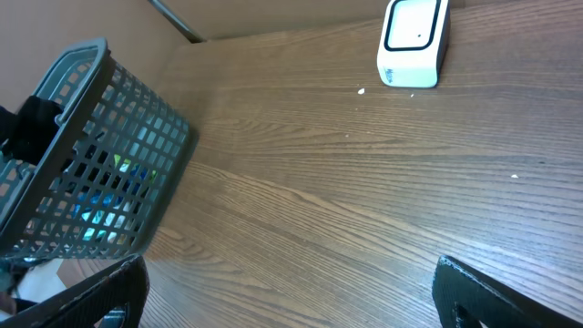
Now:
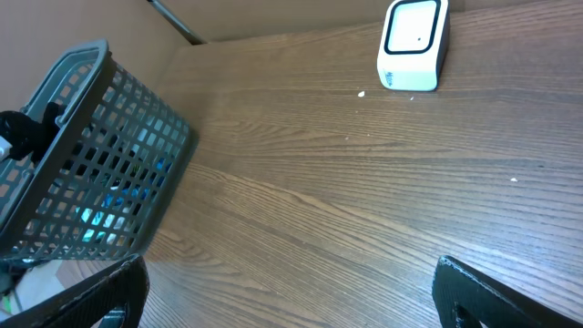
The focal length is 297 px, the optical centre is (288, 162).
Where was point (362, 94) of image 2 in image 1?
[362, 91]
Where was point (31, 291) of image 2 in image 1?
[33, 289]
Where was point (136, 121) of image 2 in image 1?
[135, 120]
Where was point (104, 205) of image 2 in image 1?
[104, 204]
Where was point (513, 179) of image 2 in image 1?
[514, 176]
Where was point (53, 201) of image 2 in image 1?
[53, 200]
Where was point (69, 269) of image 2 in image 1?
[70, 268]
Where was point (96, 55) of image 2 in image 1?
[95, 53]
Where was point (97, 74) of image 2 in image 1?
[96, 72]
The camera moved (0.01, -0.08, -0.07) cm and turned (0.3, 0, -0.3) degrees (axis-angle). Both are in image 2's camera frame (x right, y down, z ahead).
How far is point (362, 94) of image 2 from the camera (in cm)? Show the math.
Same point in image 1: (362, 91)
Lens distortion: small
With the camera's turn undone = (362, 91) rotated by (-0.3, 0, 0.3) degrees = (362, 93)
Shift in y = 93 - 94 = -1 px, too small to triangulate
Estimated depth ~ 53.5 cm
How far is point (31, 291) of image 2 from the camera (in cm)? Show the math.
Same point in image 1: (33, 289)
Lens distortion: small
With the camera's turn undone = (33, 289) rotated by (-0.3, 0, 0.3) degrees = (32, 290)
Shift in x = 32 - 31 = 1 px, too small to triangulate
Estimated depth ~ 251.1 cm
